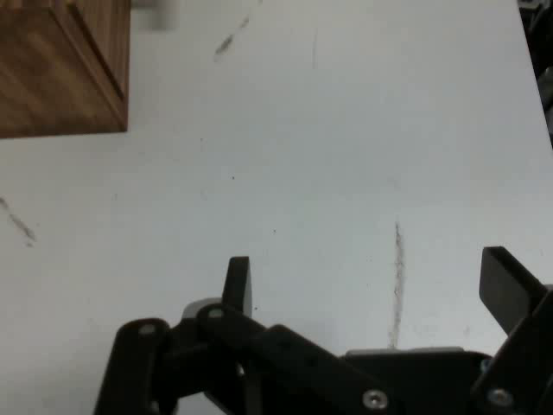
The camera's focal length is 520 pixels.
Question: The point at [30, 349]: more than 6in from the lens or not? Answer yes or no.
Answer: yes

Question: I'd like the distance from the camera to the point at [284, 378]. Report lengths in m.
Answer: 0.105m

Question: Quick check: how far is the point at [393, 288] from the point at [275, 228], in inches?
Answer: 3.5in

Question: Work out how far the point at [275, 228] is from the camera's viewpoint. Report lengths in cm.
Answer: 35.9cm

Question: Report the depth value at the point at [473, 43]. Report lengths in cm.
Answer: 41.7cm

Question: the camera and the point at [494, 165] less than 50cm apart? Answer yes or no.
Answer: yes

